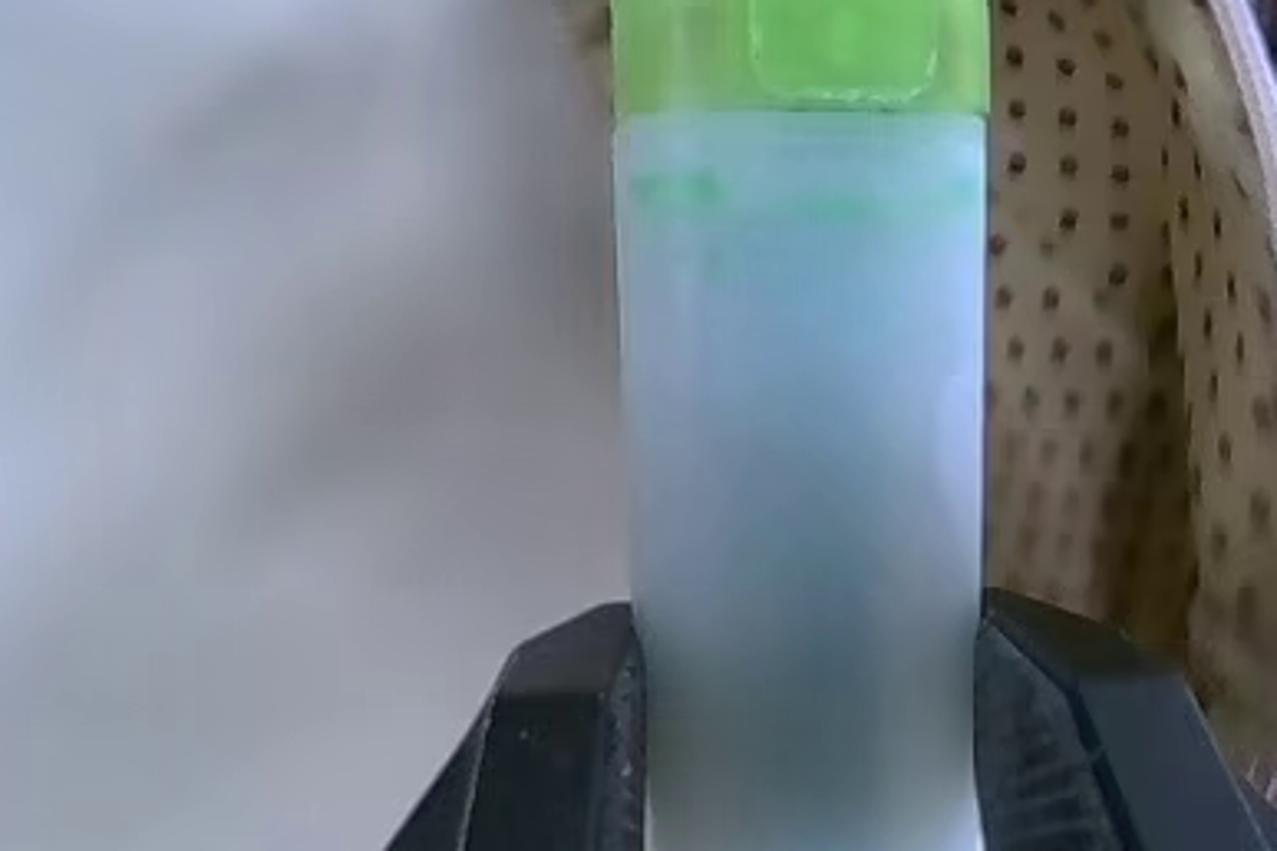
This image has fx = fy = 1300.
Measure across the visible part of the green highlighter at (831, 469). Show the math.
Actual size ≈ 2.5 cm
Endpoints: (633, 472), (982, 468)
Size in pixels = sqrt((982 - 633)^2 + (472 - 468)^2) = 349 px
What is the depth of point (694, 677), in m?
0.092
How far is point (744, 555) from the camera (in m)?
0.089
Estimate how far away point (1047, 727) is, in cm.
7.7
